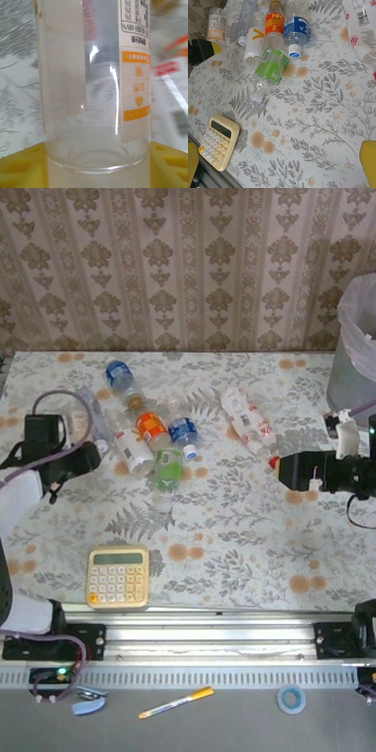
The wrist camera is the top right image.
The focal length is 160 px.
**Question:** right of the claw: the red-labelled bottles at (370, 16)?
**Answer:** yep

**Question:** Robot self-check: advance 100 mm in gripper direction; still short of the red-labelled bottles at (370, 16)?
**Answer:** yep

